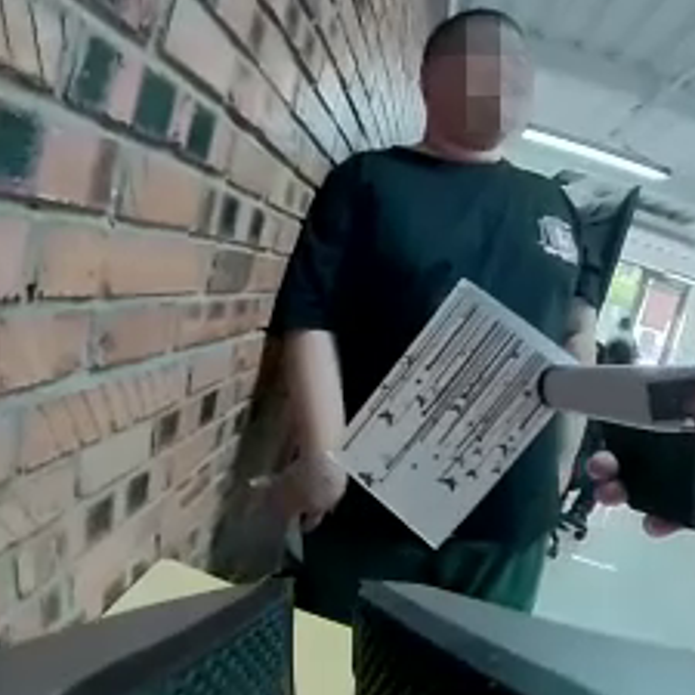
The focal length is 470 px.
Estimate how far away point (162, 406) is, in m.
0.472
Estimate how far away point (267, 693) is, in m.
0.095
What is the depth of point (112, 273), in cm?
33.3
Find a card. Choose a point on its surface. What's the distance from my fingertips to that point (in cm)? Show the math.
Where the fingertips would meet: pixel (348, 575), depth ≈ 11.0 cm
Card: pixel (455, 412), depth ≈ 26.7 cm
Forward = object depth - fingertip depth = 26.7 - 11.0 = 15.7 cm
Right of the fingertips ≈ 7.4 cm
Down from the fingertips ≈ -2.3 cm
Straight-line distance = √(forward² + right² + down²) = √(15.7² + 7.4² + (-2.3)²) = 17.5 cm
